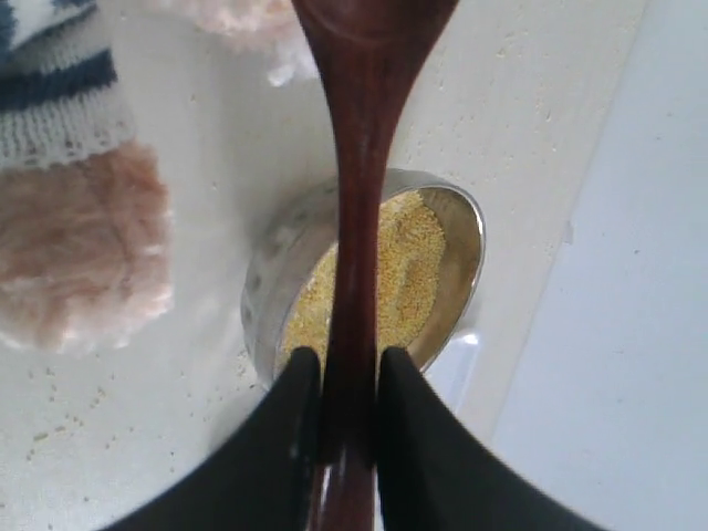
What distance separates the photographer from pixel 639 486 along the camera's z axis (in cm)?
53.1

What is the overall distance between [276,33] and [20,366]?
17.2cm

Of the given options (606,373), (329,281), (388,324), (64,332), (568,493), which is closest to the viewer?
(64,332)

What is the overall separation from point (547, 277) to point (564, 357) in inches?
3.68

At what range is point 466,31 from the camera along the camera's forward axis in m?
0.310

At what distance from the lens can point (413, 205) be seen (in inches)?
11.26

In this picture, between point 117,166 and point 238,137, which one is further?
point 238,137

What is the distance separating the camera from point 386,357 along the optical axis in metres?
0.110

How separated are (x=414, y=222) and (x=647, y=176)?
279 mm

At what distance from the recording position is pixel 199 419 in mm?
303

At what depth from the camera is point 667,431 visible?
49.8cm

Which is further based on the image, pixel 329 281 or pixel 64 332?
pixel 329 281

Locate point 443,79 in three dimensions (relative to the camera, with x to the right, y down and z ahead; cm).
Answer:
(5.3, -9.3, 31.3)

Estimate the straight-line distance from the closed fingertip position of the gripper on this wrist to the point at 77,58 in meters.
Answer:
0.094

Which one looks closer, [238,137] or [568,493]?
[238,137]

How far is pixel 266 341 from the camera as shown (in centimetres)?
22.4

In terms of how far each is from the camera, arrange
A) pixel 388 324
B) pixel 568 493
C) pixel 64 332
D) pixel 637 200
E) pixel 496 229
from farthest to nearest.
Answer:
pixel 568 493, pixel 637 200, pixel 496 229, pixel 388 324, pixel 64 332

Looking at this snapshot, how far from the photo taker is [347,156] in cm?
11.1

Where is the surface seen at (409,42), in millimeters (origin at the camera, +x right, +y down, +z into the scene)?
(12, -41, 113)

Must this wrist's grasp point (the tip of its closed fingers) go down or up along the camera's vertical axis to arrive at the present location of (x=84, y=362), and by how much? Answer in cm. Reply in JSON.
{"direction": "down", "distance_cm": 2.1}

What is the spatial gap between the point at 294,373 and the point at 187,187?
155 millimetres

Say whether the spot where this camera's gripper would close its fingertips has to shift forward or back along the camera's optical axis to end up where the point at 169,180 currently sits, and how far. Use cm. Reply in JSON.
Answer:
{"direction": "forward", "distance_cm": 10.9}

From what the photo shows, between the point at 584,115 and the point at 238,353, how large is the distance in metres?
0.335

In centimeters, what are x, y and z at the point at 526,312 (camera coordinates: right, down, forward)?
(17.5, 7.1, 54.7)

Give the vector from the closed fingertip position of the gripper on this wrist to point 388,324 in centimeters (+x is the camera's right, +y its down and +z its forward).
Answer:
(2.1, 1.4, 18.3)

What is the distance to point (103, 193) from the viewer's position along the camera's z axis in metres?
0.125
